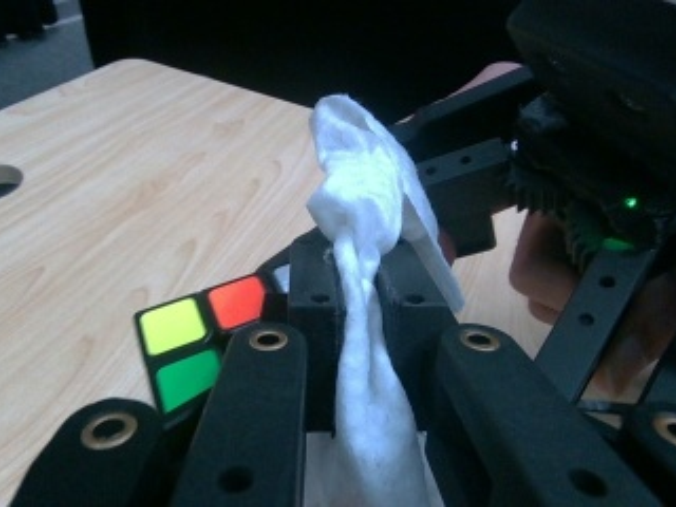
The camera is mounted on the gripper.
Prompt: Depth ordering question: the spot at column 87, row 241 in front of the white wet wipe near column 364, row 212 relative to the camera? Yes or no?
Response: no

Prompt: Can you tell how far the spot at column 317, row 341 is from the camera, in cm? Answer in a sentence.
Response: The spot at column 317, row 341 sits 7.9cm from the camera.

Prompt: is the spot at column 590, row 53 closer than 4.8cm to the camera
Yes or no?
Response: no

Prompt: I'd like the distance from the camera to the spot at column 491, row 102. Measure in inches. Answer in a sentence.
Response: From the lens, the spot at column 491, row 102 is about 5.5in away.

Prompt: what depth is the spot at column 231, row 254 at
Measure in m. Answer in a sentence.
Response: From where the picture was taken, the spot at column 231, row 254 is about 0.295m away.

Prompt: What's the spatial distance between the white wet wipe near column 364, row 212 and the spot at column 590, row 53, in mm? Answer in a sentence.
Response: The real-world distance between the white wet wipe near column 364, row 212 and the spot at column 590, row 53 is approximately 51mm.

